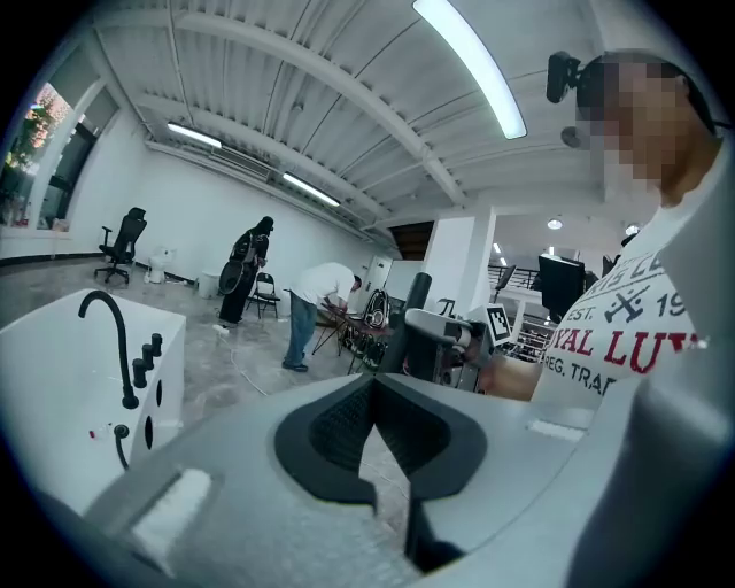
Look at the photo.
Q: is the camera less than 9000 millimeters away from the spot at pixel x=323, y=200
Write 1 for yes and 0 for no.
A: 1
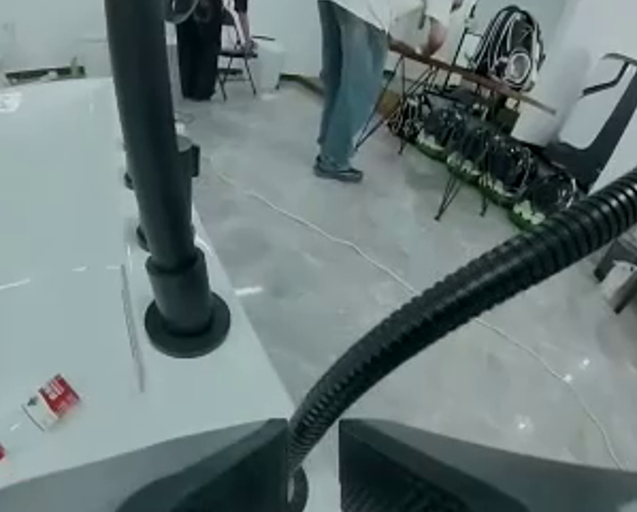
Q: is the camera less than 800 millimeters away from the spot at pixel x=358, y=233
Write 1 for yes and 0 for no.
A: 0
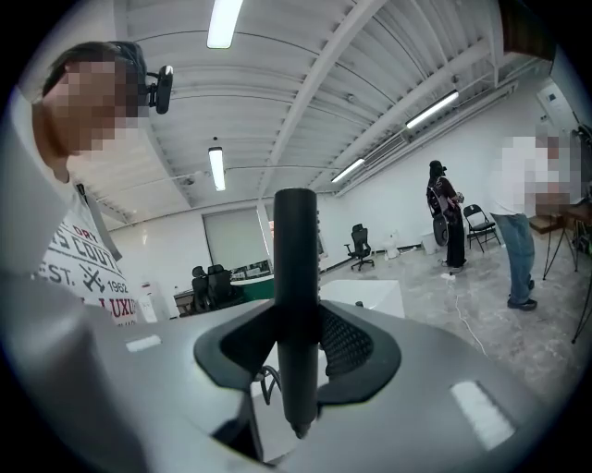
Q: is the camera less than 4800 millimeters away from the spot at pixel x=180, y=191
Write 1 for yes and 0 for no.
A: 1
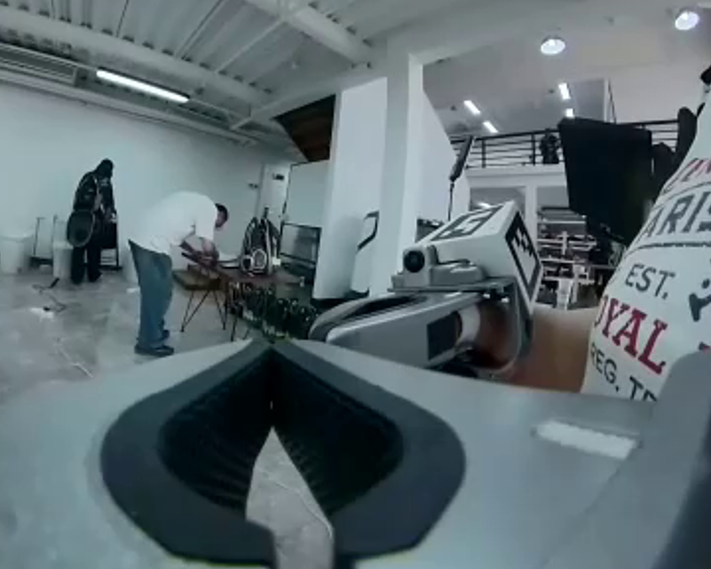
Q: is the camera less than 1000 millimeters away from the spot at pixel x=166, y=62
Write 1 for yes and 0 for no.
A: 0
